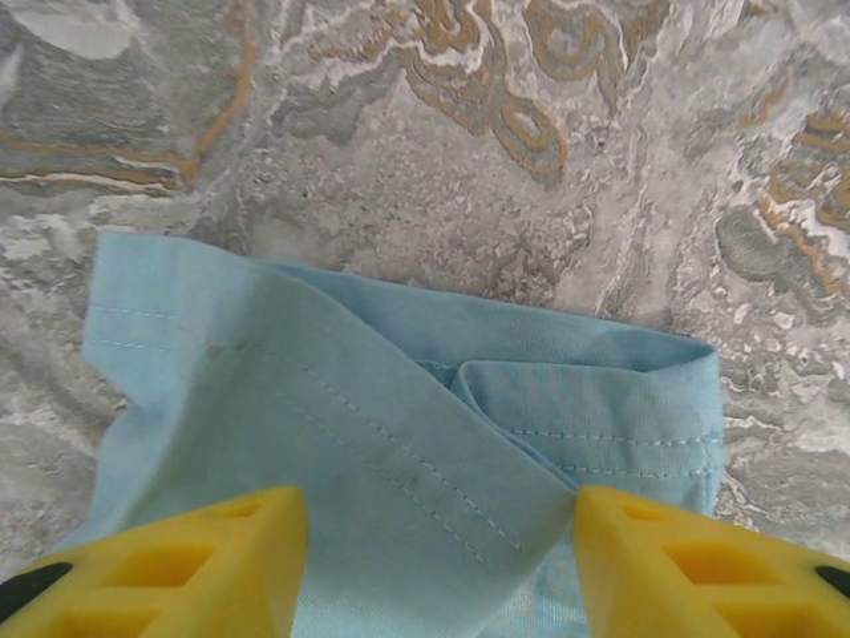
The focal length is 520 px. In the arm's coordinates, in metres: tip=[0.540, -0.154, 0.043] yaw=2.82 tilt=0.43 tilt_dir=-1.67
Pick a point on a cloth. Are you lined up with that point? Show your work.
Cloth: at (441, 422)
Where the gripper would land: (442, 503)
Offset right in the picture ≈ 0.000 m
Offset up in the picture ≈ 0.016 m
Picture right, in the arm's axes = (cos(yaw), sin(yaw)) = (cos(2.82), sin(2.82)) = (-0.949, 0.316)
Picture up, in the arm's axes = (-sin(yaw), cos(yaw)) = (-0.316, -0.949)
Move = offset right · picture right + offset up · picture up = 0.000 · (-0.949, 0.316) + 0.016 · (-0.316, -0.949) = (-0.005, -0.015) m
New position = tip + move = (0.540, -0.154) + (-0.005, -0.015) = (0.535, -0.169) m
Length of the move = √((-0.005)² + (-0.015)²) = 0.016 m
Lined up (within 0.02 m)? 0.016 < 0.02, so yes
